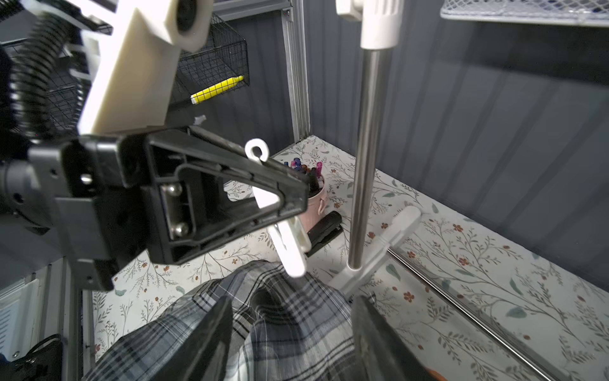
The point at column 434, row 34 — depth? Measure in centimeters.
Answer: 37.1 centimeters.
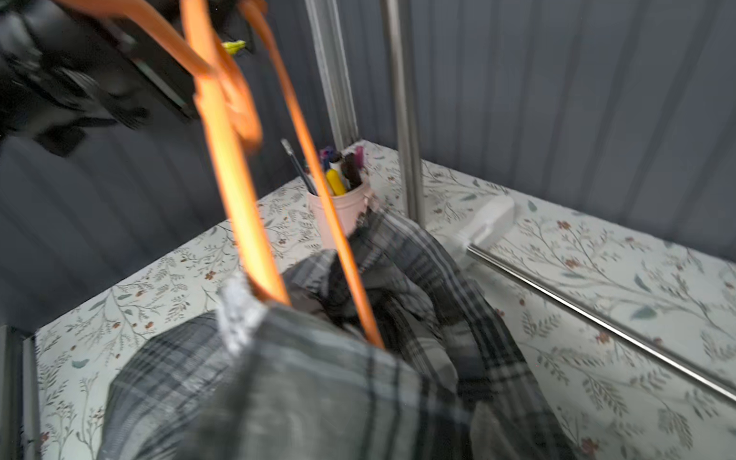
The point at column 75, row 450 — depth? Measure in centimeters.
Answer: 34.9 centimeters.
